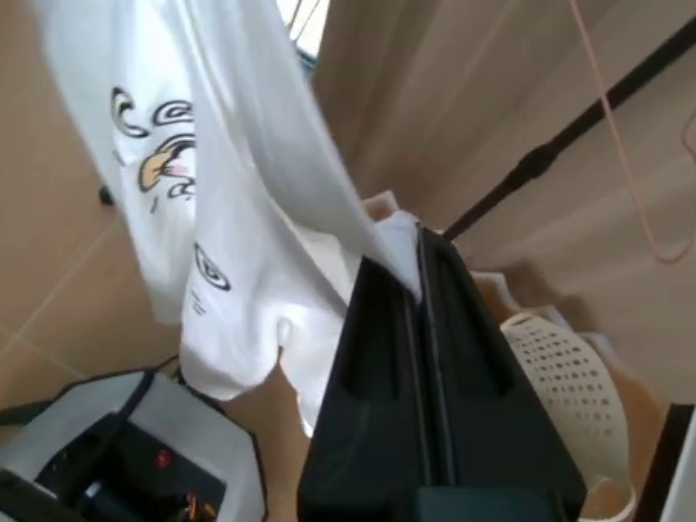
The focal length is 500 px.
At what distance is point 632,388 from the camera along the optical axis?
5.152 ft

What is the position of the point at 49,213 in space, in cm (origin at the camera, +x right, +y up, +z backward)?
(-77.7, 12.4, -132.0)

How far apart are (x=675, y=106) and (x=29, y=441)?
1.21 meters

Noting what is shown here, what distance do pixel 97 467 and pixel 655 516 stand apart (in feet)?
4.83

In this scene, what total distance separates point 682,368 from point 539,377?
1.254 feet

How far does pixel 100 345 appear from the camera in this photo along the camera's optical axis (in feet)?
4.12

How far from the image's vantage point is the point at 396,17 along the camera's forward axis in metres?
0.84

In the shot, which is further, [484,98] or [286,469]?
[286,469]

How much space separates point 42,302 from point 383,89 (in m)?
0.98

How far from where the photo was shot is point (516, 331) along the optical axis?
1212 mm

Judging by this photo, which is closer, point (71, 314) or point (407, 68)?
point (407, 68)

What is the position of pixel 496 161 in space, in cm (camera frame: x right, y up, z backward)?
(31.6, 21.1, -103.4)

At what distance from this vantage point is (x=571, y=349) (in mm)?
1227

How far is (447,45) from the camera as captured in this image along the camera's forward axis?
0.83 m

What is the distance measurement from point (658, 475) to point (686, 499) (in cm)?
12.1

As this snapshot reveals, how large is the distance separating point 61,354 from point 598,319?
4.590 ft

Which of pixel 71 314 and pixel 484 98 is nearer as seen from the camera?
pixel 484 98

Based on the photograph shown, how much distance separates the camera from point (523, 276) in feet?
4.54

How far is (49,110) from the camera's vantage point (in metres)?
1.39

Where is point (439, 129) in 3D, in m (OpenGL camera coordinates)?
(0.199, 0.282, -1.053)

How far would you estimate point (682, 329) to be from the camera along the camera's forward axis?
1.15m
